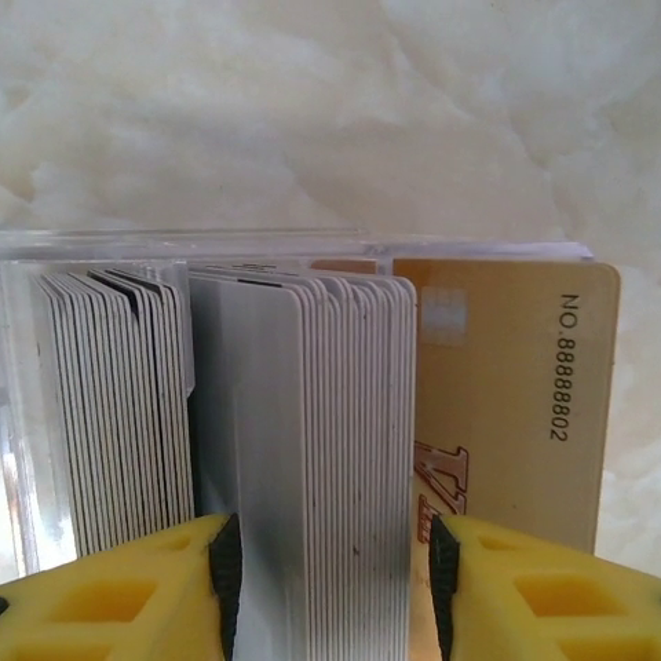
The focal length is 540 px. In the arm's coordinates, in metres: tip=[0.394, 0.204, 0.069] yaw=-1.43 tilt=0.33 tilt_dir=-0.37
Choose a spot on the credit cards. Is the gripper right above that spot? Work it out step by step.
Credit cards: at (307, 441)
Where the gripper would land: (337, 541)
Offset right in the picture ≈ -0.006 m
Offset up in the picture ≈ 0.021 m
Picture right, in the arm's axes = (cos(yaw), sin(yaw)) = (cos(-1.43), sin(-1.43)) = (0.140, -0.990)
Picture up, in the arm's axes = (-sin(yaw), cos(yaw)) = (0.990, 0.140)
Move = offset right × picture right + offset up × picture up = -0.006 × (0.140, -0.990) + 0.021 × (0.990, 0.140) = (0.020, 0.009) m
New position = tip + move = (0.394, 0.204) + (0.020, 0.009) = (0.414, 0.213) m
Length of the move = √(0.020² + 0.009²) = 0.022 m
Lined up (within 0.02 m)? 0.022 ≥ 0.02, so no
